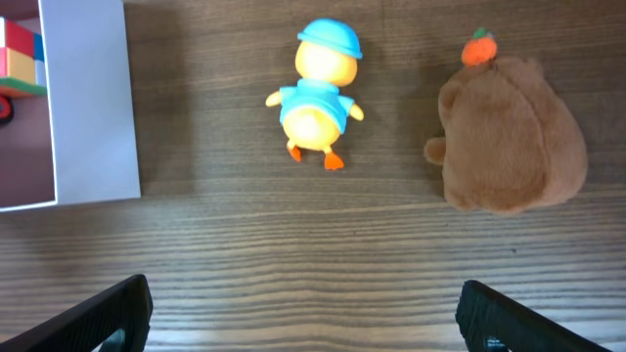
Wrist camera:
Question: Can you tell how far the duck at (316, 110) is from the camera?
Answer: Approximately 23.7 cm

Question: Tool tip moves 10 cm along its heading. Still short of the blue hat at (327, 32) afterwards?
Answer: Yes

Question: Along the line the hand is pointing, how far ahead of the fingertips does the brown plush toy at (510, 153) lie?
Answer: Approximately 11.1 cm

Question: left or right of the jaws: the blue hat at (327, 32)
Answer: Right

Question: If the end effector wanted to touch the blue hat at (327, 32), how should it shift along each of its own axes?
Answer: Right: 1.2 cm, up: 7.0 cm and forward: 19.2 cm

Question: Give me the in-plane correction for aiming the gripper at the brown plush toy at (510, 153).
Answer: Right: 12.2 cm and up: 0.3 cm

